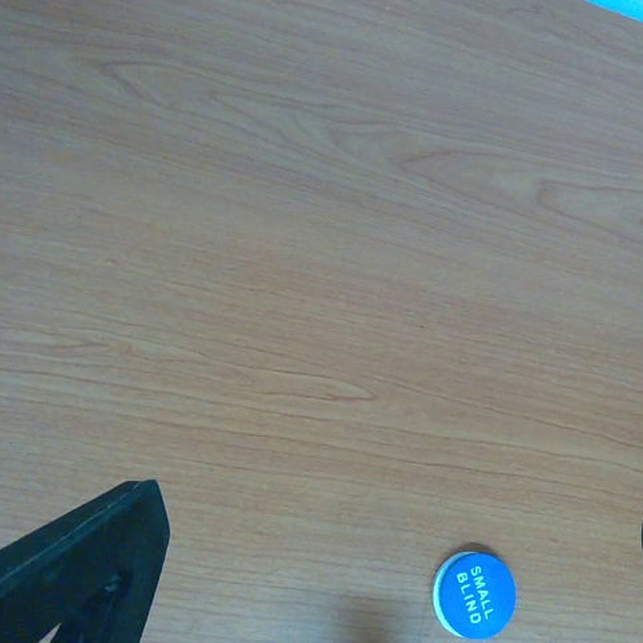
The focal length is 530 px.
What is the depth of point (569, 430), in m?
0.35
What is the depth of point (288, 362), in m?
0.32
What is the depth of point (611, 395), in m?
0.37
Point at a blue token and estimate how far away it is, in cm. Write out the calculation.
Location: (473, 588)
Endpoints: (433, 595), (515, 595)
Size in the image = 515 − 433 = 82 px
Actual size ≈ 5.0 cm
Distance = focal length × actual size / size in the image = 530 × 5.0 / 82 = 32.3 cm
